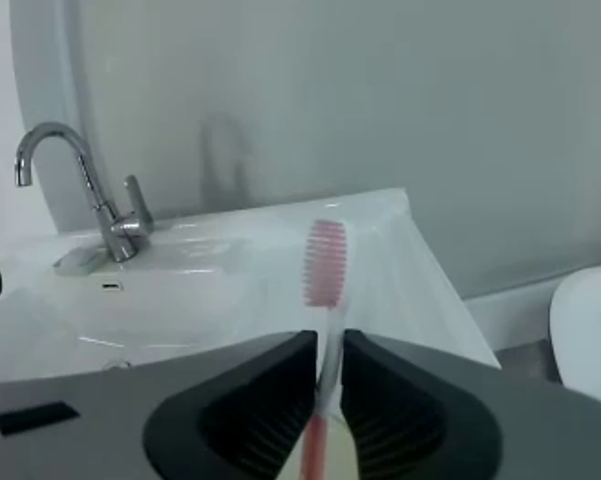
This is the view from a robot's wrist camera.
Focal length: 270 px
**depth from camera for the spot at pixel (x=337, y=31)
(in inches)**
It's roughly 16.8 in from the lens.

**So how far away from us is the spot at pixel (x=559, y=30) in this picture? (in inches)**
Its depth is about 12.9 in.

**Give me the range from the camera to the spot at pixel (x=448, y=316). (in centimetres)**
That's 22.8 cm.

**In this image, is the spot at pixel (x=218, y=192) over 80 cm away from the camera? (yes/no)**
no

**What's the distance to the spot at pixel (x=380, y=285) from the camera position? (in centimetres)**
It's about 30.3 cm away.

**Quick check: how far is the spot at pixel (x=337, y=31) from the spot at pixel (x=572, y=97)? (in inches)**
I get 21.9 in.

